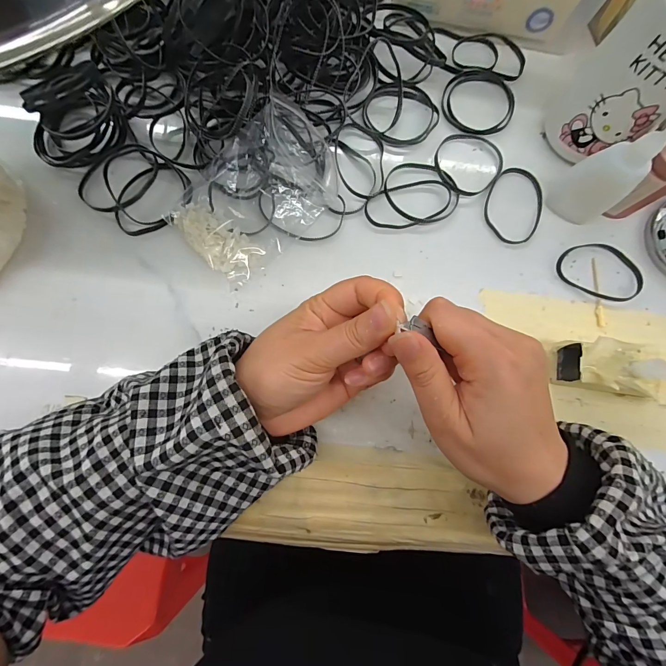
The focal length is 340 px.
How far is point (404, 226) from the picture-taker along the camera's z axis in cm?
28.7

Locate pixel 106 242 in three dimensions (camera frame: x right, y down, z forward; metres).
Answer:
(-0.183, -0.073, 0.278)

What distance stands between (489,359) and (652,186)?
0.227m

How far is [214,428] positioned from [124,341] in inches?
5.85

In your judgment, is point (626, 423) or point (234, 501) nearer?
point (234, 501)

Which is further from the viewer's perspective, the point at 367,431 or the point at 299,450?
the point at 367,431

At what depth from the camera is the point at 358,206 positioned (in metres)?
0.290

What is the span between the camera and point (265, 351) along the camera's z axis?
196mm

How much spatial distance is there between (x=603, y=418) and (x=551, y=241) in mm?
151

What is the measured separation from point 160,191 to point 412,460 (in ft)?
0.975

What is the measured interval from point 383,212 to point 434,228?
4.6 centimetres

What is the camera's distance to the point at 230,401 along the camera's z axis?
17.8 cm

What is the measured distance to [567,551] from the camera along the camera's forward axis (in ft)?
0.550

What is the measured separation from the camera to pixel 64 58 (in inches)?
11.39

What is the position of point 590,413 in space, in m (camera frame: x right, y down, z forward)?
(0.205, 0.064, 0.274)

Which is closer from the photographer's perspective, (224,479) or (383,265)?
(224,479)

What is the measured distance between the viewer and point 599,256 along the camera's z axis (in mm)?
294

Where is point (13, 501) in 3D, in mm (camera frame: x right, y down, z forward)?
(-174, 92, 188)

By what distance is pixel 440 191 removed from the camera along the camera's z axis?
292mm

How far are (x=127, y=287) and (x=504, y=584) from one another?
53.7 cm

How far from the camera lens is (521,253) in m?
0.292
